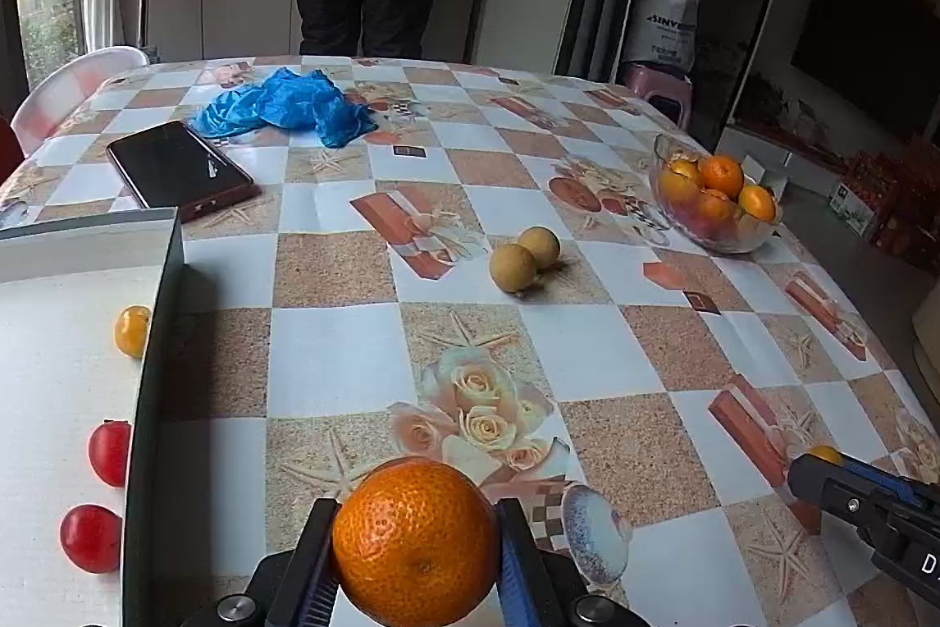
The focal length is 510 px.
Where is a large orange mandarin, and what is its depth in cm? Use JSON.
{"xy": [414, 538], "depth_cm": 9.4}
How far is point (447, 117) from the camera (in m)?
0.440
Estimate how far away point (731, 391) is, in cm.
24.4
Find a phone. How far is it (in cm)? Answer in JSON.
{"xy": [168, 168], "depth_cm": 30.8}
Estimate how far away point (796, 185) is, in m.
2.144
